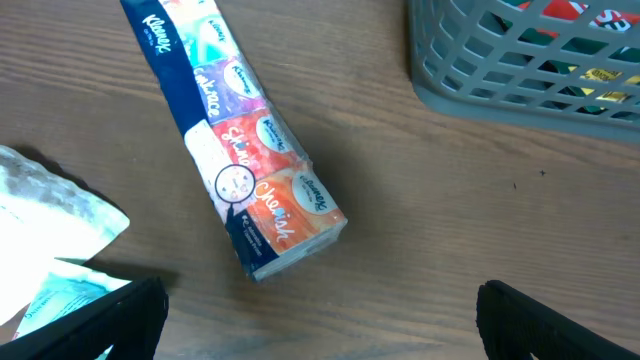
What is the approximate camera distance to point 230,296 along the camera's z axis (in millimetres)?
242

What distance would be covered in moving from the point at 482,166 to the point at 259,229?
23.1cm

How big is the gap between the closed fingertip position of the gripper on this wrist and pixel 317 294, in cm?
16.5

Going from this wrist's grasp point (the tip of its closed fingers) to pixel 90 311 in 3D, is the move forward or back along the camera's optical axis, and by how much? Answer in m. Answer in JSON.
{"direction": "back", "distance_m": 0.026}

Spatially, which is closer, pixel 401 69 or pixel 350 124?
pixel 350 124

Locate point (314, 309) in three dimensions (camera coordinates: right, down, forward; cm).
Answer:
(-0.6, 9.8, 24.7)

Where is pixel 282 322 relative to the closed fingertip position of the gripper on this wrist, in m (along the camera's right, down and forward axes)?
(-0.028, 0.072, 0.145)

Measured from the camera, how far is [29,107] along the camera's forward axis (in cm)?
28.1

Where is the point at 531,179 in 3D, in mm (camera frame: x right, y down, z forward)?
(208, -1, 320)

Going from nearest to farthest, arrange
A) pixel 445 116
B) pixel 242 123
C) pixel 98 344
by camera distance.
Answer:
pixel 98 344 → pixel 242 123 → pixel 445 116

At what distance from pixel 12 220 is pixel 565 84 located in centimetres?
42.0

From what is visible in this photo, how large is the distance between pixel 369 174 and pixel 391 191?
0.082ft

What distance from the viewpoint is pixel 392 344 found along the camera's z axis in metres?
0.24

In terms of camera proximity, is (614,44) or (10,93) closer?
(614,44)

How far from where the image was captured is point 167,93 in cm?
24.5

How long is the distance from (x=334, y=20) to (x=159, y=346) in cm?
35.9

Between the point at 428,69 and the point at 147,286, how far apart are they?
29.1cm

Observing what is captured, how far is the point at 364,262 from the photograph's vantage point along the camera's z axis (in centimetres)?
26.6

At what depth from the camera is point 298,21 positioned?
365 mm

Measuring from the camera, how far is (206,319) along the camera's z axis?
0.23 m

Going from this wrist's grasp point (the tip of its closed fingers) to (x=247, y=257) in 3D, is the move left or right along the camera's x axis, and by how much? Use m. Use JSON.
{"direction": "left", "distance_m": 0.046}

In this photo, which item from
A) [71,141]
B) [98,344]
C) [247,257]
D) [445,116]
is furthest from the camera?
[445,116]

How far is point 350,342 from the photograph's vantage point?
24.1 cm

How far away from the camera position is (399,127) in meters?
0.32

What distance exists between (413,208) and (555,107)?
16.6 centimetres

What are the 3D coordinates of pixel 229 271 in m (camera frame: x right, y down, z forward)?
(-0.071, 0.070, 0.249)

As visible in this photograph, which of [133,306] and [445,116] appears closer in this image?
[133,306]
